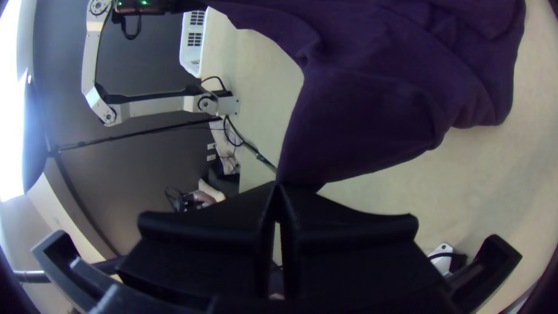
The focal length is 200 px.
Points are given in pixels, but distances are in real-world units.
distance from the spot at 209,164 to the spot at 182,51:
156 cm
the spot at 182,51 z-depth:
97 cm
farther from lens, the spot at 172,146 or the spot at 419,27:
the spot at 172,146
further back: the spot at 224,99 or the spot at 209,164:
the spot at 209,164
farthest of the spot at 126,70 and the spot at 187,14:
the spot at 126,70
